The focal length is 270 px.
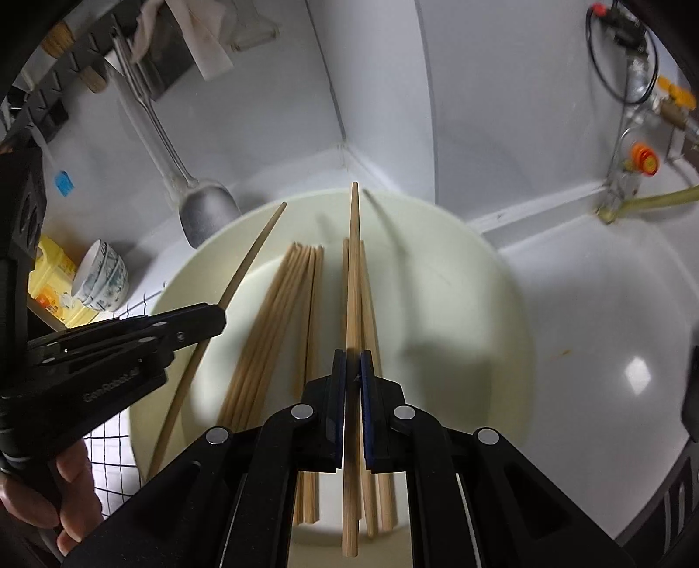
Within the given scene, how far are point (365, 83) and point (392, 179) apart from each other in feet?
0.364

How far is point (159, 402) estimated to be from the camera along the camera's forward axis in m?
0.175

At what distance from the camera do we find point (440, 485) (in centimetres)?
4.7

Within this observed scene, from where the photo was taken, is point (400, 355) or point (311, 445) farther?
point (400, 355)

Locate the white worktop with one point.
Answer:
(590,315)

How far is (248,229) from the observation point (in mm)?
239

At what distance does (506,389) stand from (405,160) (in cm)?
20.0

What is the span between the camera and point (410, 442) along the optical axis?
0.217ft

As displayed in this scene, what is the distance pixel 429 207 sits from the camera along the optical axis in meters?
0.185

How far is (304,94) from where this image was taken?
306mm

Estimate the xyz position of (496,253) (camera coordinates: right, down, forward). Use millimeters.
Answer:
(92, -28, 151)

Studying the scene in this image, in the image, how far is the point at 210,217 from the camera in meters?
0.316

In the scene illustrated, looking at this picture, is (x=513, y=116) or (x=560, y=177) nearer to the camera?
(x=513, y=116)

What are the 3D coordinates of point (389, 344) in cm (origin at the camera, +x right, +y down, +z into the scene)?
(2.8, 3.4, 19.3)

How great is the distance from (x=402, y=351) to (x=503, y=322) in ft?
0.243

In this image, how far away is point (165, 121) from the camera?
0.252 m

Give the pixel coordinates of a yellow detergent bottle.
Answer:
(48, 280)

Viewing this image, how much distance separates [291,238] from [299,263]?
0.027 m

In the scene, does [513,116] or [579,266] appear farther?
[579,266]
